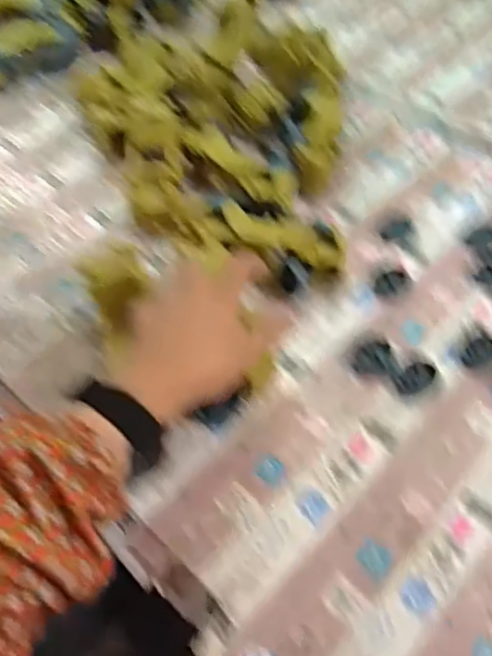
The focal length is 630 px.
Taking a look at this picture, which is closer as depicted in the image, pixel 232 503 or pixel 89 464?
pixel 89 464

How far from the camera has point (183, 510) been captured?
49.0cm

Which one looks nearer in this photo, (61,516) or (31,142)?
(61,516)

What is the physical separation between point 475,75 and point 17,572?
31.48 inches

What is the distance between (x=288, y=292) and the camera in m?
0.608

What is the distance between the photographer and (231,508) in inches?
19.18

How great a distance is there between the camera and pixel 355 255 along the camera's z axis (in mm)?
624

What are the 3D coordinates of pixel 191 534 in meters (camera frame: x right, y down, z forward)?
(-0.039, 0.153, 0.479)

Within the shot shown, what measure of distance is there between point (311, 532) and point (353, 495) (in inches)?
1.77

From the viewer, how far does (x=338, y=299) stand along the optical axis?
60.9 centimetres

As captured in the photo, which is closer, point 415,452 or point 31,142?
point 415,452

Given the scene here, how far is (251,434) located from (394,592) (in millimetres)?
161

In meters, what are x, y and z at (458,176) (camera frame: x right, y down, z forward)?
(0.244, -0.174, 0.707)

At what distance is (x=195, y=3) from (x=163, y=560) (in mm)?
818

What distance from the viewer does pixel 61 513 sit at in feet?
1.193

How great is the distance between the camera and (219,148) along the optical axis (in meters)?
0.683

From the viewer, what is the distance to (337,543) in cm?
46.6

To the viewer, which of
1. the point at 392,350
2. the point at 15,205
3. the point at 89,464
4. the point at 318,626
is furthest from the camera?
the point at 15,205

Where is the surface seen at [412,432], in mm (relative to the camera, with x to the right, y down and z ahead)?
(137, 86, 517)

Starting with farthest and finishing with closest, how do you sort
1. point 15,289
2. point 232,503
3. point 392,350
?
point 15,289
point 392,350
point 232,503

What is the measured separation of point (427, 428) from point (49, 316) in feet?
1.182

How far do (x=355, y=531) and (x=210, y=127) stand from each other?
0.451 m

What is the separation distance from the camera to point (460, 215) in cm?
65.9
